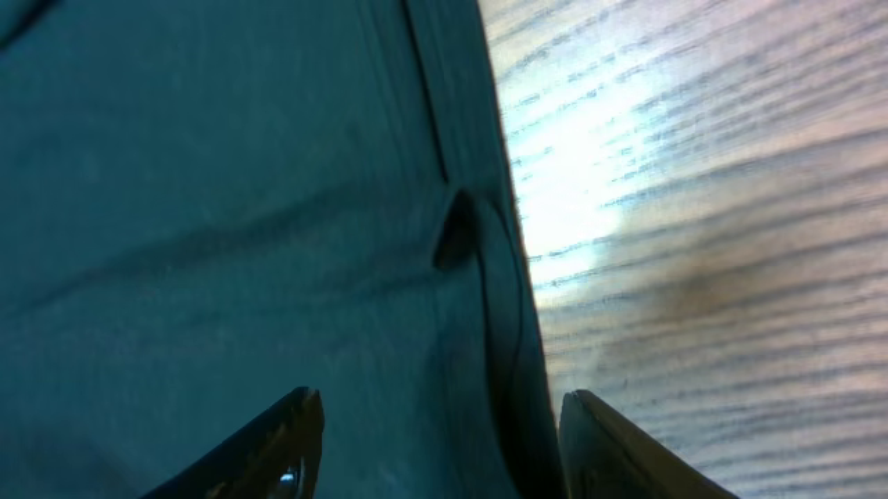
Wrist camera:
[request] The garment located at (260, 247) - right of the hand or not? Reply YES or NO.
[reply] NO
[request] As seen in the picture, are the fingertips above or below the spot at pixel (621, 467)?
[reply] above
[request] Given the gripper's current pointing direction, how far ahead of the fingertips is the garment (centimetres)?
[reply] 9.8
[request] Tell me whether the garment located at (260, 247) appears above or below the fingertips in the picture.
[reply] above
